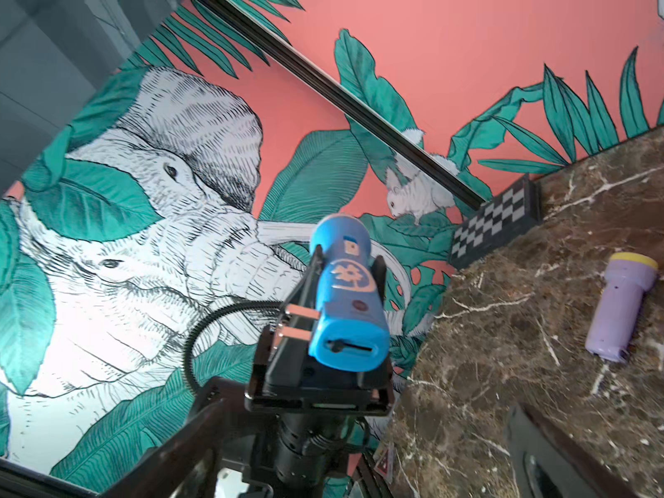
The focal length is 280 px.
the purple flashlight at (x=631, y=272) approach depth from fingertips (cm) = 22.8
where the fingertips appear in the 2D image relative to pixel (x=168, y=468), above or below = above
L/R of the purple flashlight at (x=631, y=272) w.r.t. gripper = right
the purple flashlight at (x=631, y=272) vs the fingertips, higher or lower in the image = higher
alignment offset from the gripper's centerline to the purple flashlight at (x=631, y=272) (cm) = 31.3 to the right, 7.6 down
